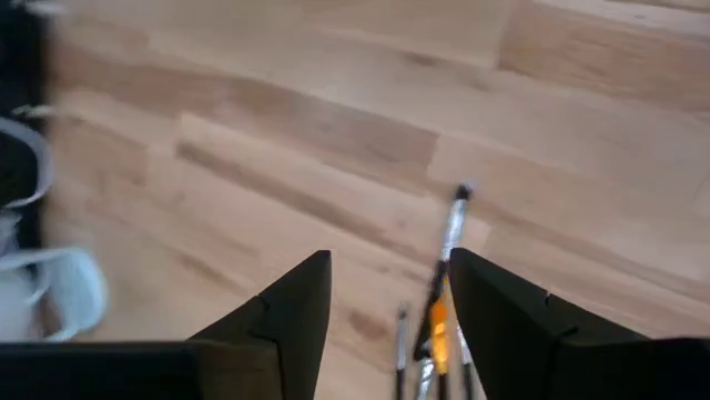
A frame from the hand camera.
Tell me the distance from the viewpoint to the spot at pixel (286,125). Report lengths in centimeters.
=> 27.9 cm.
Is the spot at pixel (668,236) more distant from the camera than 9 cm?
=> Yes.
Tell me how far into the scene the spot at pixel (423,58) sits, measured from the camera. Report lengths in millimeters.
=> 226 mm.
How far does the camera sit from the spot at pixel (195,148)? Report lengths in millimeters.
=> 326 mm.
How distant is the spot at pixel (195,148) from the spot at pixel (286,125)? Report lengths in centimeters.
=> 10.5 cm.
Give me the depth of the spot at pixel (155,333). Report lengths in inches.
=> 15.9 in.
